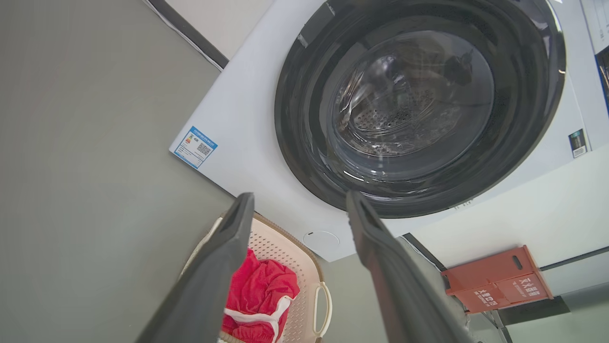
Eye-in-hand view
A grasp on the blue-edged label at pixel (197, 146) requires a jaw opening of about 6.7 cm.
